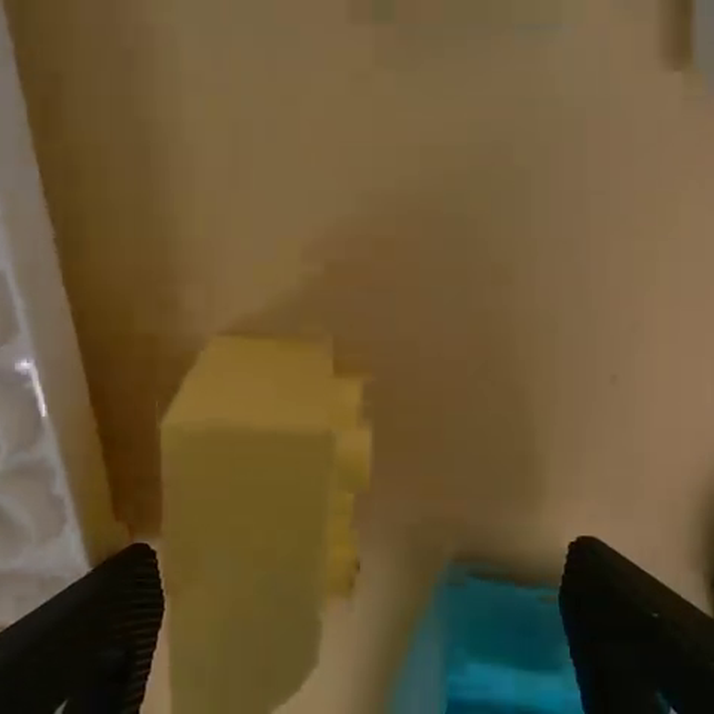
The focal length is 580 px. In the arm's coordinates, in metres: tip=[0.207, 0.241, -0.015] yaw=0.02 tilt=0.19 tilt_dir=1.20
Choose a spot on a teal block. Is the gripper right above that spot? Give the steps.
Teal block: at (506, 649)
Going straight down, the gripper lands at: (358, 528)
Error right in the picture ≈ 0.025 m
Error up in the picture ≈ -0.015 m
Picture right, in the arm's axes = (cos(yaw), sin(yaw)) = (cos(0.02), sin(0.02)) = (1.000, 0.020)
Picture up, in the arm's axes = (-sin(yaw), cos(yaw)) = (-0.020, 1.000)
Move = error right · picture right + error up · picture up = 0.025 · (1.000, 0.020) + (-0.015) · (-0.020, 1.000) = (0.025, -0.014) m
Goal = tip + move = (0.207, 0.241) + (0.025, -0.014) = (0.232, 0.227) m
Length of the move = √(0.025² + (-0.014)²) = 0.029 m
Lined up (within 0.02 m)? 0.029 ≥ 0.02, so no
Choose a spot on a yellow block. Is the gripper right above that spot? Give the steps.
Yellow block: at (247, 521)
Going straight down, the gripper lands at: (358, 528)
Error right in the picture ≈ -0.016 m
Error up in the picture ≈ 0.021 m
Picture right, in the arm's axes = (cos(yaw), sin(yaw)) = (cos(0.02), sin(0.02)) = (1.000, 0.020)
Picture up, in the arm's axes = (-sin(yaw), cos(yaw)) = (-0.020, 1.000)
Move = error right · picture right + error up · picture up = -0.016 · (1.000, 0.020) + 0.021 · (-0.020, 1.000) = (-0.016, 0.021) m
Goal = tip + move = (0.207, 0.241) + (-0.016, 0.021) = (0.191, 0.262) m
Length of the move = √((-0.016)² + 0.021²) = 0.026 m
Lined up (within 0.02 m)? 0.026 ≥ 0.02, so no
